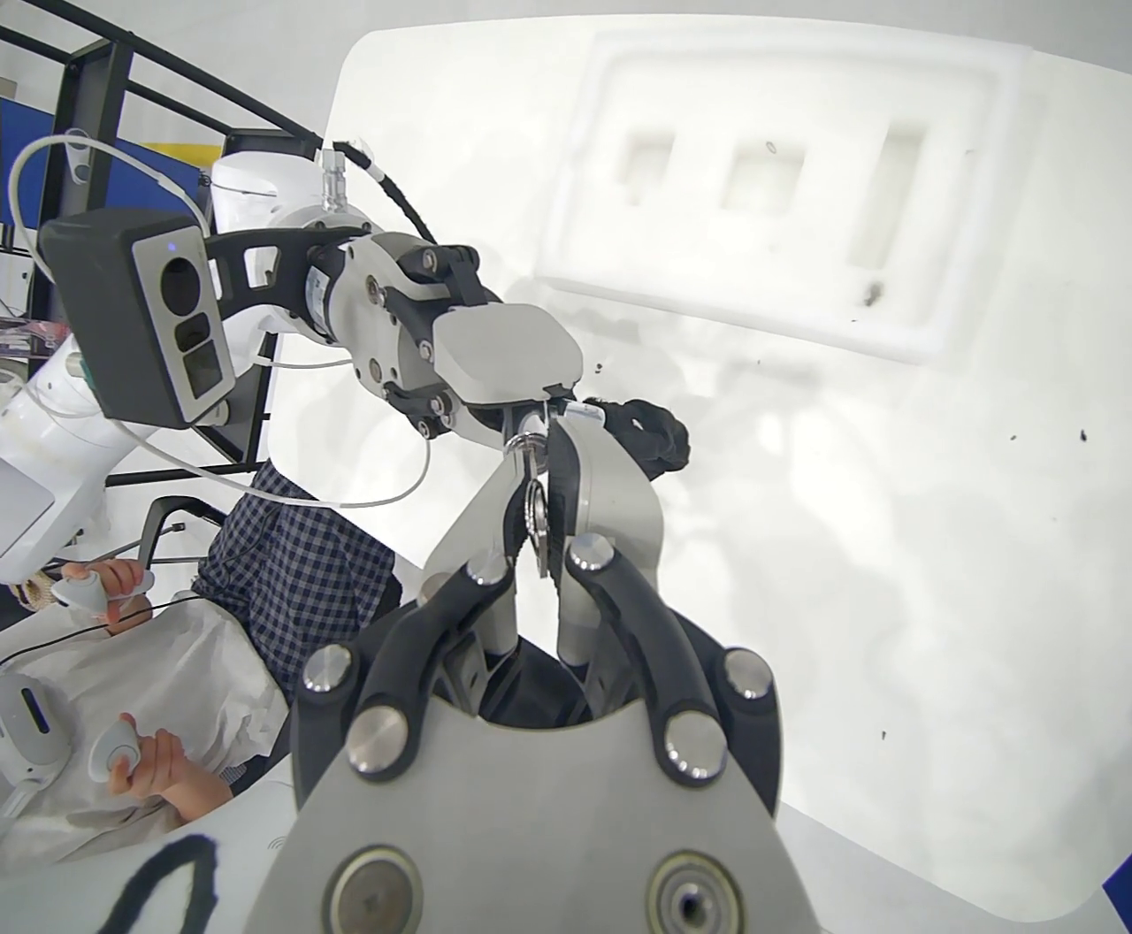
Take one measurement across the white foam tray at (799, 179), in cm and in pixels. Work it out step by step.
Actual span ≈ 31.6 cm
Edge pixels: (573, 122), (988, 209)
Apparent span = sqrt((988 - 573)^2 + (209 - 122)^2) = 424 px
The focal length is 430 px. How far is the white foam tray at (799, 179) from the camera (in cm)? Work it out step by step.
Depth = focal length * actual span / apparent span = 430 * 31.6 / 424 = 32.0 cm
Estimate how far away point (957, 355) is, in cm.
28.1
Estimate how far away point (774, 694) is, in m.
0.067
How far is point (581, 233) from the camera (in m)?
0.364
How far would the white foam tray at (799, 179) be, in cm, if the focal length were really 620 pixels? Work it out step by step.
Depth = focal length * actual span / apparent span = 620 * 31.6 / 424 = 46.2 cm
